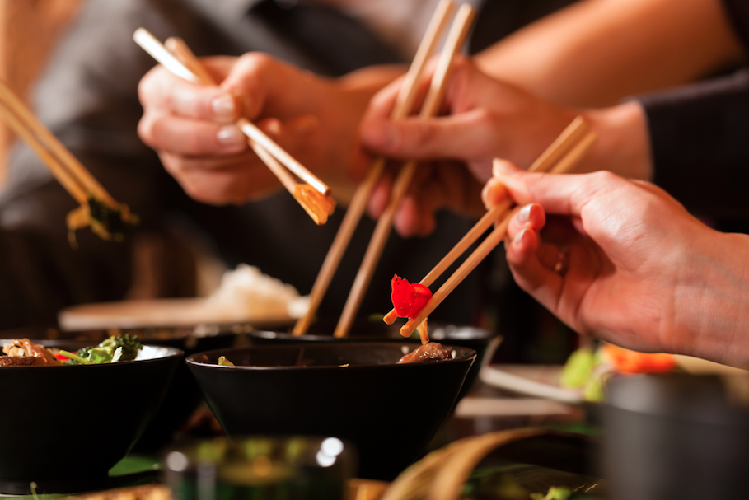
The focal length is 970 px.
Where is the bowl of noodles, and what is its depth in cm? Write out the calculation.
Position in the image: (335, 396)
Edge pixels: (197, 379), (451, 406)
Size in pixels = sqrt((451 - 197)^2 + (406 - 379)^2) = 255 px
Real size ≈ 11.0 cm
Depth = focal length * real size / size in pixels = 970 * 11.0 / 255 = 41.8 cm
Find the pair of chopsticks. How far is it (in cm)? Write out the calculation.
Position in the image: (503, 217)
Edge pixels: (400, 334), (587, 124)
Size in pixels = sqrt((587 - 400)^2 + (334 - 124)^2) = 281 px
Real size ≈ 15.7 cm
Depth = focal length * real size / size in pixels = 970 * 15.7 / 281 = 54.2 cm
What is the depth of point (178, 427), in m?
0.536
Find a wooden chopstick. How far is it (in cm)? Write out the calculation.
Position in the image: (493, 240)
Edge pixels: (402, 334), (593, 133)
Size in pixels = sqrt((593 - 402)^2 + (334 - 133)^2) = 277 px
Real size ≈ 14.5 cm
Depth = focal length * real size / size in pixels = 970 * 14.5 / 277 = 50.8 cm
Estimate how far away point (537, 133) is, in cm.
70.6
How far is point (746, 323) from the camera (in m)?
0.523
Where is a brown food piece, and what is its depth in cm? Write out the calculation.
Position in the image: (427, 353)
Edge pixels: (398, 362), (449, 351)
Size in pixels = sqrt((449 - 398)^2 + (362 - 351)^2) = 52 px
Real size ≈ 2.4 cm
Depth = focal length * real size / size in pixels = 970 * 2.4 / 52 = 44.8 cm
